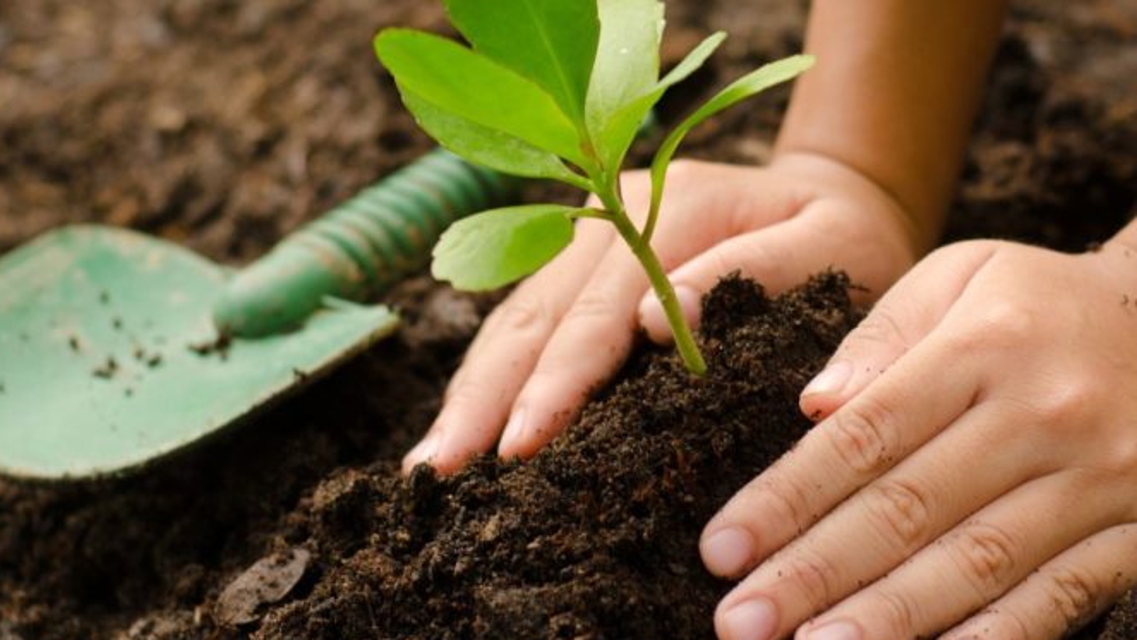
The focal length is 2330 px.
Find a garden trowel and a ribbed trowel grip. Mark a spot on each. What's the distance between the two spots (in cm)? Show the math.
Garden trowel: at (168, 326), depth ≈ 62.3 cm
Ribbed trowel grip: at (359, 242), depth ≈ 61.0 cm
Offset across the image ≈ 5.7 cm
Depth offset = 62.3 - 61.0 = 1.3 cm
Total distance = sqrt(offset across the image^2 + depth offset^2) = sqrt(5.7^2 + 1.3^2) = 5.8 cm
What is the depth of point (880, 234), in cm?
57.8
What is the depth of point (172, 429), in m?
0.578
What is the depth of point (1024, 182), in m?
0.659
